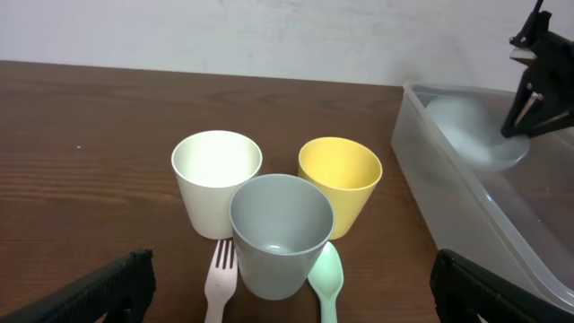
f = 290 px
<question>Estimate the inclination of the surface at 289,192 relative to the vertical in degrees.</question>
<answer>11</answer>
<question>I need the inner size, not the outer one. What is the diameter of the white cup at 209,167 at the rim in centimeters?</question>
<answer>7.0</answer>
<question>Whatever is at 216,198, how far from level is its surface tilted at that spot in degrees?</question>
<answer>82</answer>
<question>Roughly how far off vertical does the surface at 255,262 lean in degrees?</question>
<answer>7</answer>
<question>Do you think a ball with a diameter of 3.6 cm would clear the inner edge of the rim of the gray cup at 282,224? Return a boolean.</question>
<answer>true</answer>
